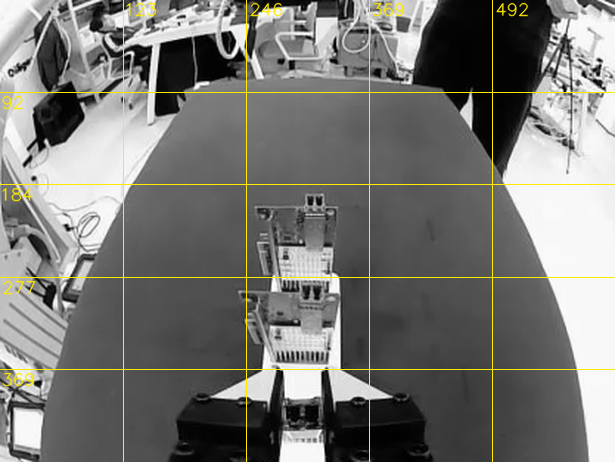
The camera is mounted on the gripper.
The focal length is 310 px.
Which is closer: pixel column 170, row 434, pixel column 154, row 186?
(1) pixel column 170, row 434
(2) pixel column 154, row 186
1
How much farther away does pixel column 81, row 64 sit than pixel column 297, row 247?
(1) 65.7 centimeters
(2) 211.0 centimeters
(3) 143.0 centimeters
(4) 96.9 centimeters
2
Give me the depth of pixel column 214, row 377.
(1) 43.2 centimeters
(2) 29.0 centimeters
2
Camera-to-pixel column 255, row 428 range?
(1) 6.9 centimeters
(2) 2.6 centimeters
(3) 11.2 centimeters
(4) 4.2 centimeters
1
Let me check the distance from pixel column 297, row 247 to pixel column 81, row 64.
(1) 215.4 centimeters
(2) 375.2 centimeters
2
